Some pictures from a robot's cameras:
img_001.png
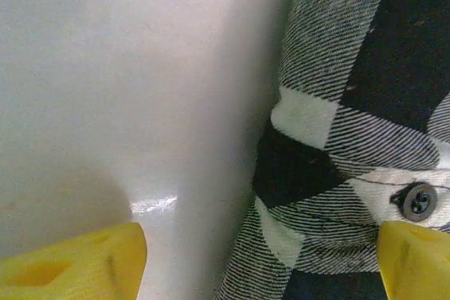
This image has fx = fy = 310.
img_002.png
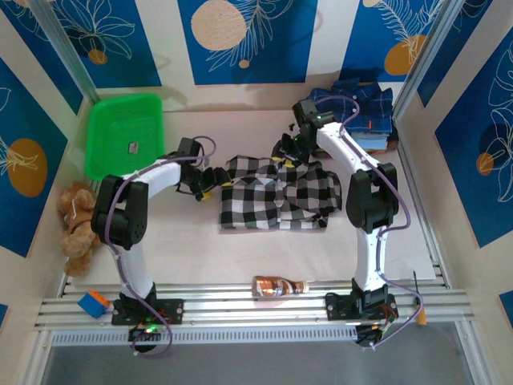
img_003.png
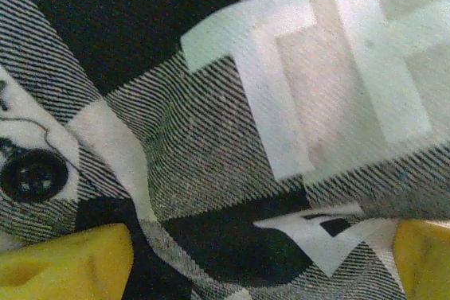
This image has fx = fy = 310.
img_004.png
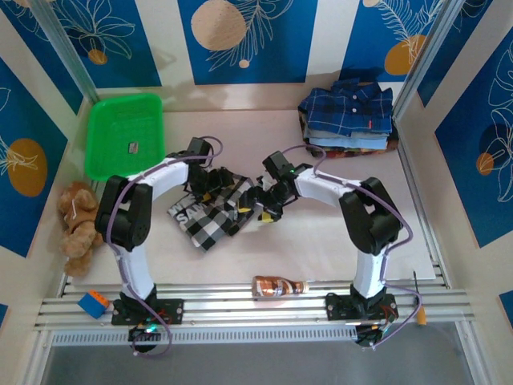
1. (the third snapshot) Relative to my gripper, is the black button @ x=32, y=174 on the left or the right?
left
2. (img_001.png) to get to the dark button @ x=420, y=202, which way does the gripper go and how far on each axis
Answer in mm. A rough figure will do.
right 49, up 8, forward 7
